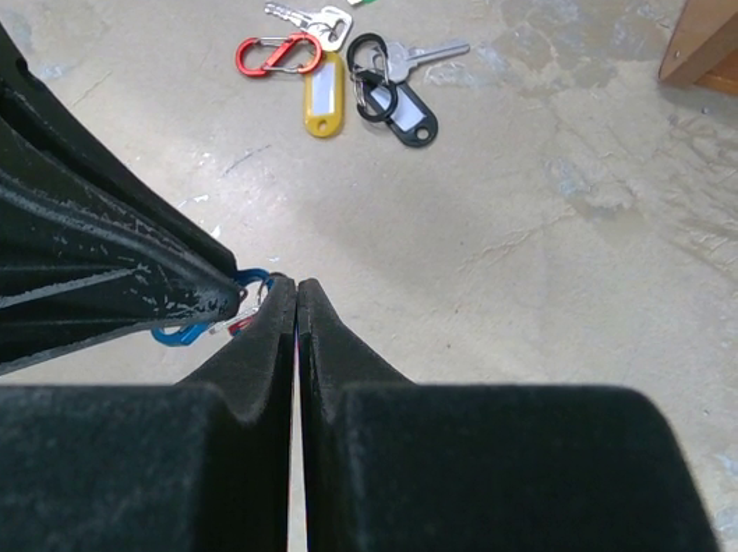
Say how far the bare silver key near [405, 57] is from the red S-clip near [286, 43]. Measure in mm. Just the number.
66
Judging by the image, how wide do you think the yellow-tagged key near [324, 85] is (mm)? Just the number.
21
Check the length of the yellow-tagged key near [324, 85]. Measure in mm. Just the number.
47
